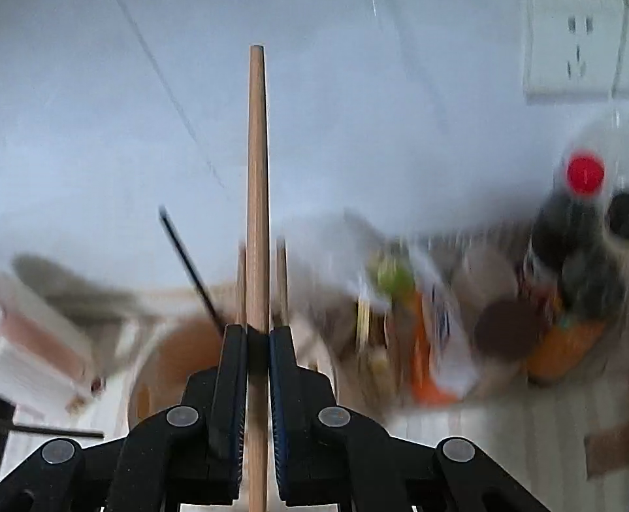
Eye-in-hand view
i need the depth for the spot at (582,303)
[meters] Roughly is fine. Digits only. 0.26
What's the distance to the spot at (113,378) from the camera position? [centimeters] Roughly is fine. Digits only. 47
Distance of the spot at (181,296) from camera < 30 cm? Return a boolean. false
